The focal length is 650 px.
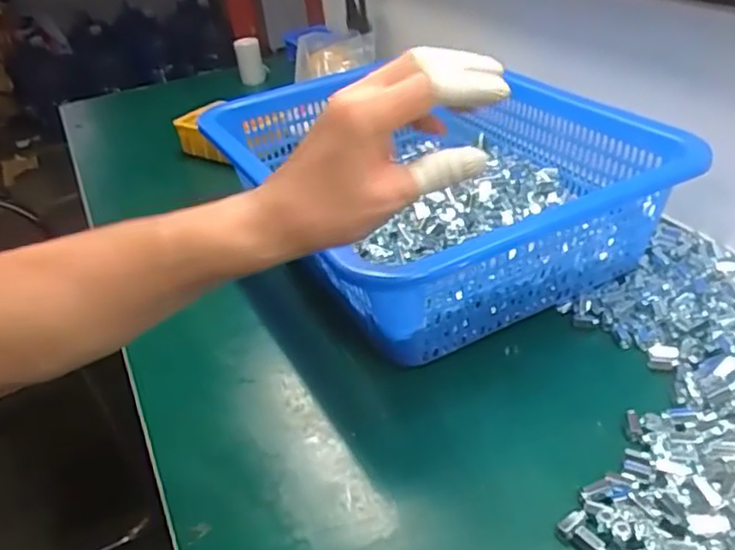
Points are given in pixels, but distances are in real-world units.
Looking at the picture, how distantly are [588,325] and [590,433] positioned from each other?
0.125 meters

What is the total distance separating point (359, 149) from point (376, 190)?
0.024 meters

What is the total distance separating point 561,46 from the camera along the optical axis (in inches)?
32.67

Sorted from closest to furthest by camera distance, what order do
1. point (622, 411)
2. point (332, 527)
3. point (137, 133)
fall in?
point (332, 527) → point (622, 411) → point (137, 133)

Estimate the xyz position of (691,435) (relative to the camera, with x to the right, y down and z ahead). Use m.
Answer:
(0.224, 0.111, 0.450)

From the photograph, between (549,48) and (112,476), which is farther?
(112,476)

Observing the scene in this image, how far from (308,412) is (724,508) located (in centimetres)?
29.7

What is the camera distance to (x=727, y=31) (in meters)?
0.595

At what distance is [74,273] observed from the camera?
1.235 ft

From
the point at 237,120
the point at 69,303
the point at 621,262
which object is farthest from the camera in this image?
the point at 237,120

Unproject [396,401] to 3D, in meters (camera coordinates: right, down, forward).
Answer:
(0.025, 0.106, 0.547)

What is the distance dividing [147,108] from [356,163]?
40.37 inches

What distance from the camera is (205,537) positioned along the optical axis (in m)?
0.439

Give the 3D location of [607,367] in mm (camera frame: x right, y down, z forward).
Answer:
(197, 76, 536)

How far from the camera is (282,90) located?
0.798 m

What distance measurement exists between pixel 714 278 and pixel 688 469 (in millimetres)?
237

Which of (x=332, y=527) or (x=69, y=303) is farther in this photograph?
(x=332, y=527)

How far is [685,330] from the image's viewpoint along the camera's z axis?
54.9cm

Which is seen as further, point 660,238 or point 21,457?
point 21,457

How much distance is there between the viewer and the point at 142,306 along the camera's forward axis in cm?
38.1

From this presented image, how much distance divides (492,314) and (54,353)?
33.8 centimetres

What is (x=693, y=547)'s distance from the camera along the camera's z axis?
15.01 inches

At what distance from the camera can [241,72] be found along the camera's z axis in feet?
4.293
